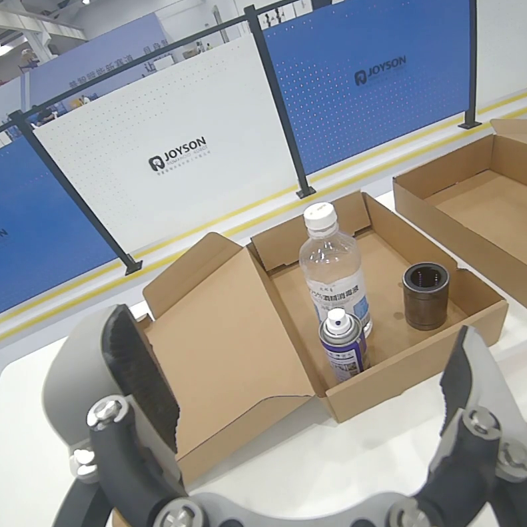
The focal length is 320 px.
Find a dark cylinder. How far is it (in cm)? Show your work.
Location: (428, 295)
Edge pixels: (425, 262), (425, 330)
Apparent size = 330 - 262 = 68 px
Physical size ~ 8.2 cm
Distance from the camera = focal length * physical size / apparent size = 320 * 8.2 / 68 = 38.6 cm
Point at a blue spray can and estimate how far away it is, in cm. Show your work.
Location: (342, 343)
Edge pixels: (324, 350), (365, 334)
Apparent size = sqrt((365 - 324)**2 + (350 - 334)**2) = 44 px
Physical size ~ 4.3 cm
Distance from the camera = focal length * physical size / apparent size = 320 * 4.3 / 44 = 31.3 cm
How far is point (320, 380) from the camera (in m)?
0.38
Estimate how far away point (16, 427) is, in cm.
48.4
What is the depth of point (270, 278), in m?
0.55
